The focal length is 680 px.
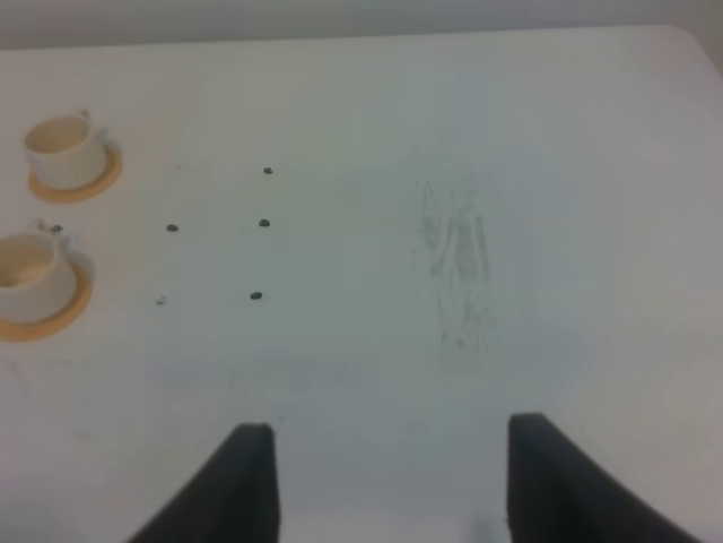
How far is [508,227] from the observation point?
0.482m

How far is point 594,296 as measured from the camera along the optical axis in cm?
43.5

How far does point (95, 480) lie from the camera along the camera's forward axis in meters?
0.363

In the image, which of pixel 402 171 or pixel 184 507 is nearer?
pixel 184 507

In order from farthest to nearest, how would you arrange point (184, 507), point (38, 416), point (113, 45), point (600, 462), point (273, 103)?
point (113, 45)
point (273, 103)
point (38, 416)
point (600, 462)
point (184, 507)

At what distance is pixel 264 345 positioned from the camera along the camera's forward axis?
419 mm

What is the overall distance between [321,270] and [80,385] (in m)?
0.164

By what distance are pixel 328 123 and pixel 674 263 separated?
0.291 m

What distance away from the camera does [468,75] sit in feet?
2.026

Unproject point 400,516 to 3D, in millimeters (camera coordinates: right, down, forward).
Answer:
(21, 120, 343)

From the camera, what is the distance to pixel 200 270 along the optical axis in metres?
0.464

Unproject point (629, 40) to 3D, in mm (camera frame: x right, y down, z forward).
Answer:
(255, -222, 647)

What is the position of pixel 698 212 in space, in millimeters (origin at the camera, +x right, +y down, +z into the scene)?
(240, -45, 486)

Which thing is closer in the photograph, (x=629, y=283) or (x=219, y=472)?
(x=219, y=472)

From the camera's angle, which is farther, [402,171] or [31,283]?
[402,171]

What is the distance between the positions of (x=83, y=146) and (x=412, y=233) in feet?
0.824

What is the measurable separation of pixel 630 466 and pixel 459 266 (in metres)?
0.164

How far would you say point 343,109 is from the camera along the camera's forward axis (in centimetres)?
58.9

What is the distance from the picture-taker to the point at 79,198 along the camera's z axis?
51.8 cm

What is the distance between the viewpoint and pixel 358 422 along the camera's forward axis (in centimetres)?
38.0

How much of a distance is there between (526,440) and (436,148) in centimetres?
46.2

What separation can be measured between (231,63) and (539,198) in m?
0.325

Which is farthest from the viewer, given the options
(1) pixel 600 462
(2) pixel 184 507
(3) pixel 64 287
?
(3) pixel 64 287
